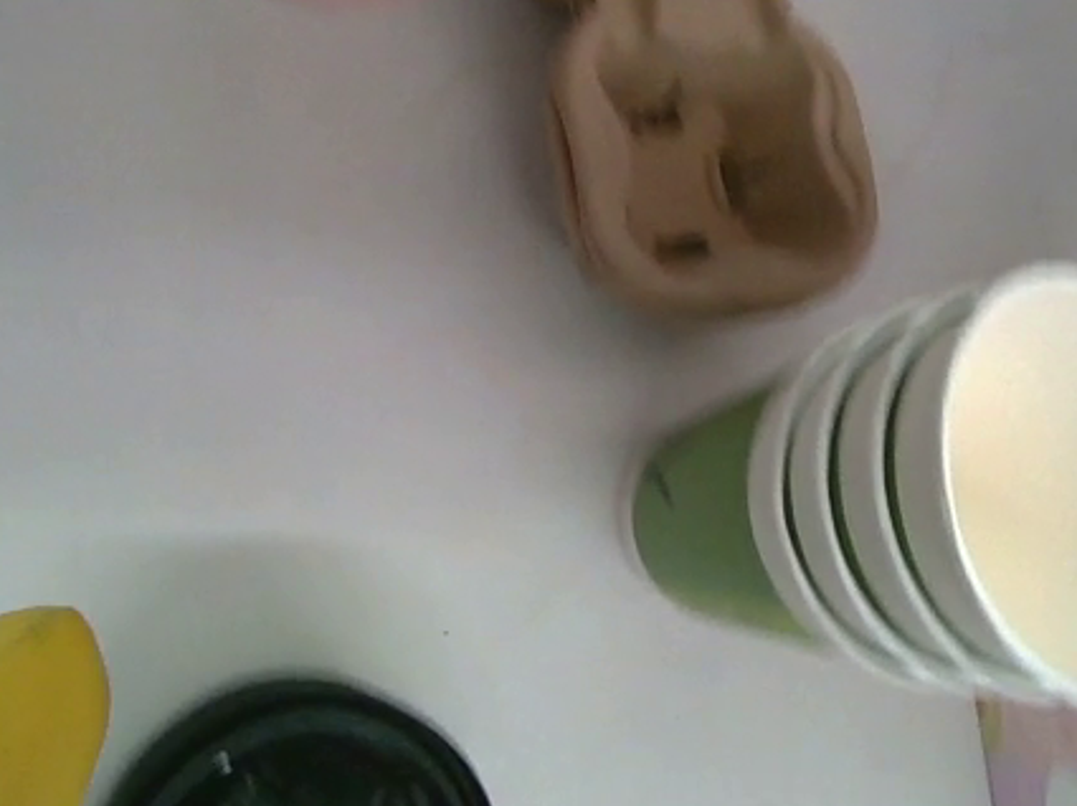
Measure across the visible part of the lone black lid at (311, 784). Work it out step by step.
Actual span ≈ 7.9 cm
Edge pixels: (117, 784), (480, 784)
Apparent span = 480 - 117 = 363 px
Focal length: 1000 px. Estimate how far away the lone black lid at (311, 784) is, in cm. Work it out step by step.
Depth = focal length · actual span / apparent span = 1000 · 7.9 / 363 = 21.8 cm
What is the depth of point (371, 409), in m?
0.305
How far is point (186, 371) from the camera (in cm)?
28.6
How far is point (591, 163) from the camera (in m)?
0.288
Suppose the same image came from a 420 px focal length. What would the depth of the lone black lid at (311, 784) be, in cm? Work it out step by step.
Depth = focal length · actual span / apparent span = 420 · 7.9 / 363 = 9.1 cm
